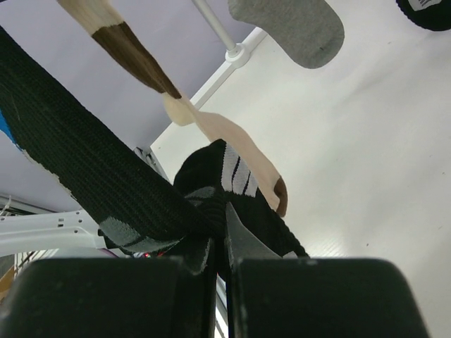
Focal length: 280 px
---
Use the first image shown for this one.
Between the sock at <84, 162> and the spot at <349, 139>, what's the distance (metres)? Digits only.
0.439

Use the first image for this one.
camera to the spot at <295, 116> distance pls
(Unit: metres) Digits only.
0.535

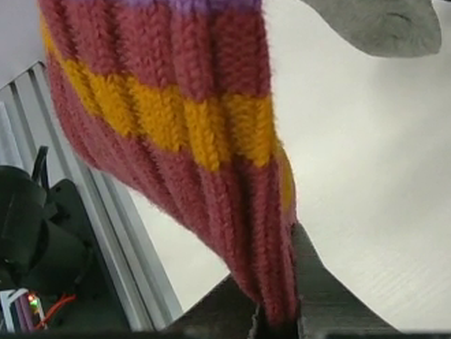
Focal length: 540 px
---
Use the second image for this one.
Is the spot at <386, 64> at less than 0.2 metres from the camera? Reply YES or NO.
NO

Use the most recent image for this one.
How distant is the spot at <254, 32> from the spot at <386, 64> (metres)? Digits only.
0.461

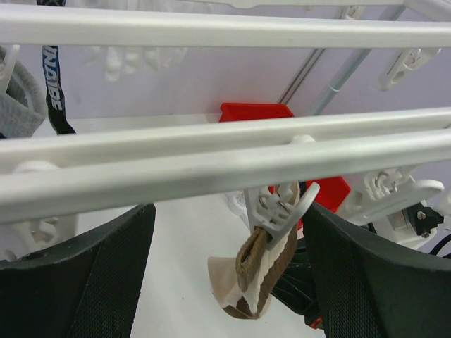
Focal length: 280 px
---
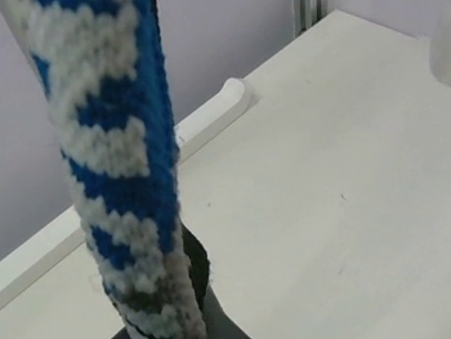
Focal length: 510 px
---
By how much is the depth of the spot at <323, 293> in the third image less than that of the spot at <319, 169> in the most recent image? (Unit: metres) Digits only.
0.373

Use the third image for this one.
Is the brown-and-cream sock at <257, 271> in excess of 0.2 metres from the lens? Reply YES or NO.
NO

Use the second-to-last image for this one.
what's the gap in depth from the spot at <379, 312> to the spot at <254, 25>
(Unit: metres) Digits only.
0.071

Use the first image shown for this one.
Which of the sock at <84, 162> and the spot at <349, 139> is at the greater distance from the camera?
spot at <349, 139>

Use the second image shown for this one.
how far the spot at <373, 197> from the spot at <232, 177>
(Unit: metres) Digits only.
0.387

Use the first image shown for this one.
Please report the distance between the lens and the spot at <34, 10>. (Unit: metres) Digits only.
0.515

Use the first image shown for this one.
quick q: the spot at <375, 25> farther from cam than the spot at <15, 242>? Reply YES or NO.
YES

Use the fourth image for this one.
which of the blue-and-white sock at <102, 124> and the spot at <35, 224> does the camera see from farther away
spot at <35, 224>

